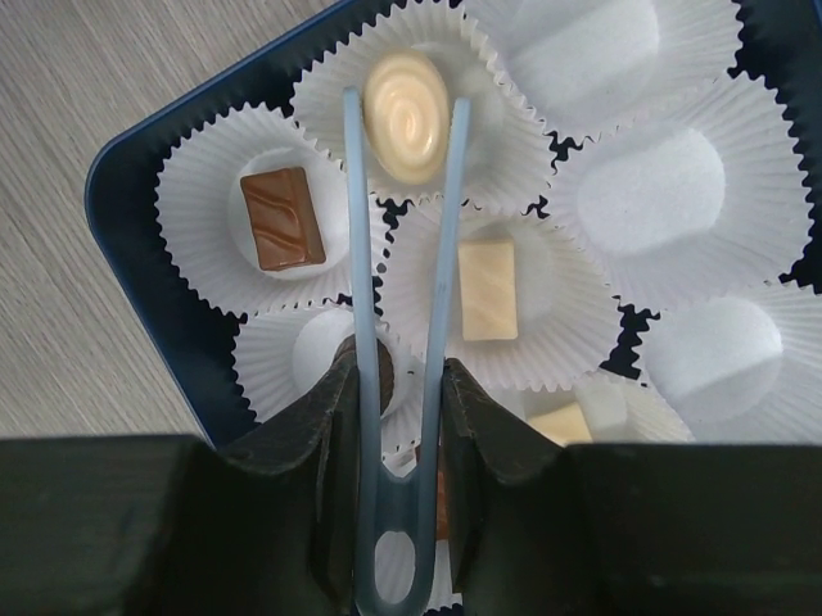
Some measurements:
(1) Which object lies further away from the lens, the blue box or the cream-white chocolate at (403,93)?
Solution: That would be the blue box.
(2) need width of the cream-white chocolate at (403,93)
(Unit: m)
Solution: 0.023 meters, roughly.
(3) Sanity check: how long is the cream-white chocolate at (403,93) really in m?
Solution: 0.034 meters end to end.
